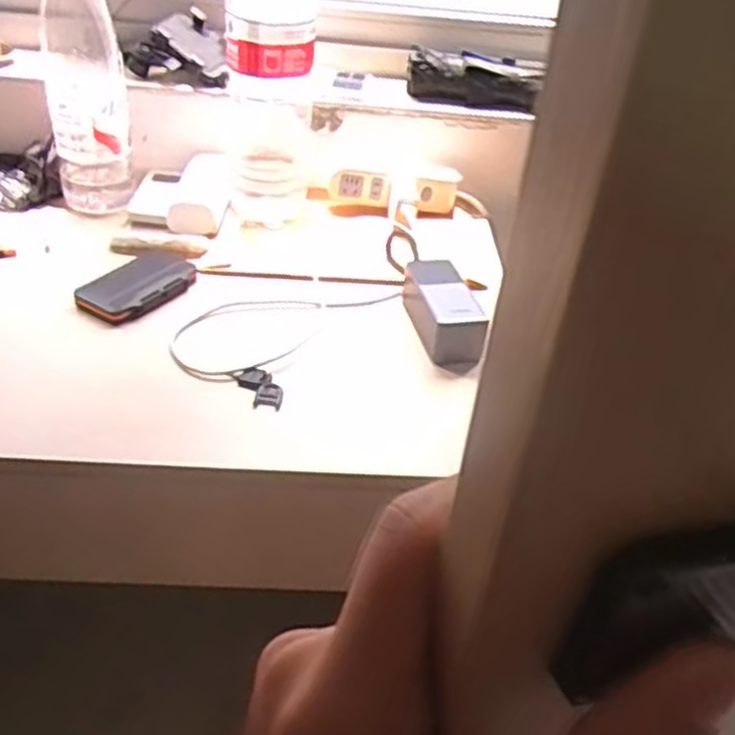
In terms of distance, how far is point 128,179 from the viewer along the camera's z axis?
992 mm

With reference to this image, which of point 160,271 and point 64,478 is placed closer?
point 64,478

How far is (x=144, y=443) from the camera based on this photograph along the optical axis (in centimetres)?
84.9

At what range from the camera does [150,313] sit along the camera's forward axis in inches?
32.13

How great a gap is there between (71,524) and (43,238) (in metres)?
0.399

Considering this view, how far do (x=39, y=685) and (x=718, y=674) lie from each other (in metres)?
1.283

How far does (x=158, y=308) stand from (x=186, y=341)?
0.199 ft

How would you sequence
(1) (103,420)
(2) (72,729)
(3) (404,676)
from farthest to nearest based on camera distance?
(2) (72,729), (1) (103,420), (3) (404,676)

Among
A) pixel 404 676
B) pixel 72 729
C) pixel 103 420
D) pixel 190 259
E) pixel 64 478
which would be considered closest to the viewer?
pixel 404 676

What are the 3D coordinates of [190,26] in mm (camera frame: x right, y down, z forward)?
(-234, -449, 1031)

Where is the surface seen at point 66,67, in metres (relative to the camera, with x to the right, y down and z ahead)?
(-0.348, -0.346, 0.901)

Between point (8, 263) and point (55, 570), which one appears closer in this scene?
point (55, 570)

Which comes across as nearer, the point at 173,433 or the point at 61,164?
the point at 173,433

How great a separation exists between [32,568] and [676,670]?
0.708m

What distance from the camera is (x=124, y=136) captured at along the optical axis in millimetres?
980

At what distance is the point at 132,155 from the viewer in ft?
3.262

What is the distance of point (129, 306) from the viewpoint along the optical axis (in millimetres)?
791

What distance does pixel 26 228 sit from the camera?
0.955m

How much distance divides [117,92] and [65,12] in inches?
3.93

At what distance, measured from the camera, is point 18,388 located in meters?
0.731

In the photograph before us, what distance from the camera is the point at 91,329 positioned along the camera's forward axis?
0.787m

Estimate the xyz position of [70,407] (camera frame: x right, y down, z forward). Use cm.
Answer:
(-30.1, 4.1, 78.0)

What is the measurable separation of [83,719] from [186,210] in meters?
0.825
